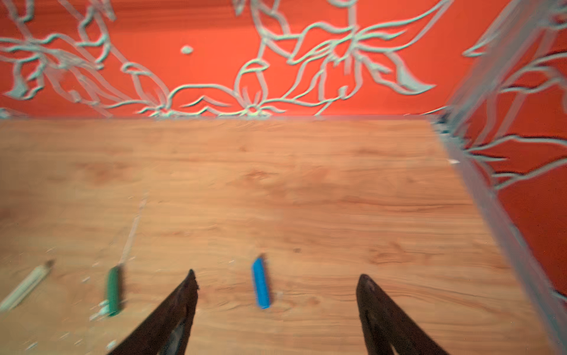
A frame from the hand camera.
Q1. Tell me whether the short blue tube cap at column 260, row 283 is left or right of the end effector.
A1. Left

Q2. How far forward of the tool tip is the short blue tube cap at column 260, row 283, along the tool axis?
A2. 11.0 cm

